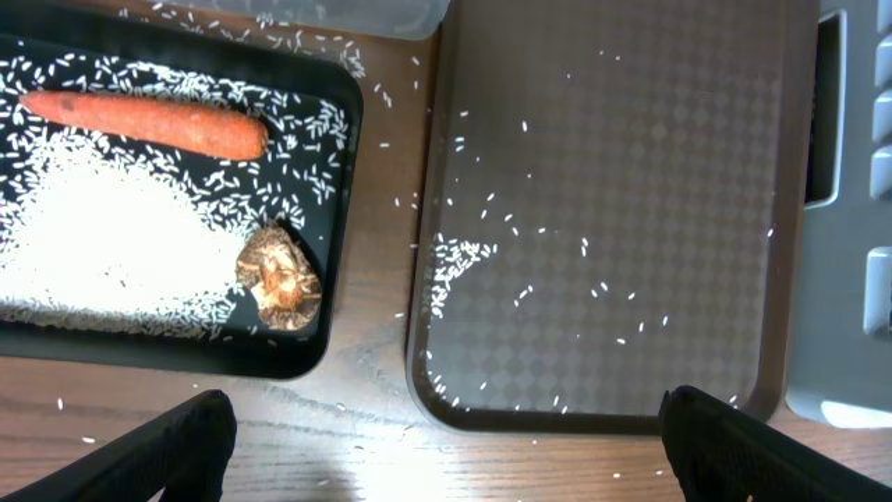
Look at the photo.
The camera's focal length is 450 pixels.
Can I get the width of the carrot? 2.3 cm
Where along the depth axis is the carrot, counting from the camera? 25.9 cm
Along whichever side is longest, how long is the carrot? 13.9 cm
